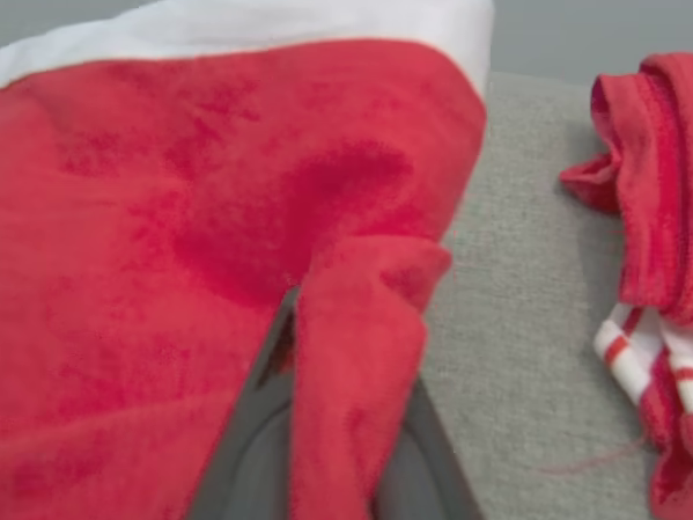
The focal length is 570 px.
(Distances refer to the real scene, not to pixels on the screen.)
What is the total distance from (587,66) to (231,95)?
0.52 metres

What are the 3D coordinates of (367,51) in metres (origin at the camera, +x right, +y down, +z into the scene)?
(0.004, -0.038, 0.103)

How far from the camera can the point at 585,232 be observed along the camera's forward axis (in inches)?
7.68

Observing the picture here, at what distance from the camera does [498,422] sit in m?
0.14

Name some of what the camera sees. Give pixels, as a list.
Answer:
- red cloth (64, 300)

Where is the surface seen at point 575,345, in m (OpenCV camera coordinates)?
(0.065, 0.024, 0.162)

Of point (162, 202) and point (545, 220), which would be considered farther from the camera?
point (545, 220)

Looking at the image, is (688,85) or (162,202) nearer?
(162,202)

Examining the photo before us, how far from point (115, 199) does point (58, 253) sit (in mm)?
17

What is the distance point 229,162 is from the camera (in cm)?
11.5

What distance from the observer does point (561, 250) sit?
0.19m

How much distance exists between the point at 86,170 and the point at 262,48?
50 mm

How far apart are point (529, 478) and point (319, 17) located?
0.370 ft

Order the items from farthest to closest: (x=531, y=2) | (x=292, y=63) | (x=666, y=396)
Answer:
(x=531, y=2) → (x=666, y=396) → (x=292, y=63)

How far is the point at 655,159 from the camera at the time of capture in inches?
6.70

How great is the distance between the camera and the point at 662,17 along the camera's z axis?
499mm

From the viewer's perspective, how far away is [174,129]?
0.403ft

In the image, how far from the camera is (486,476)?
0.442ft
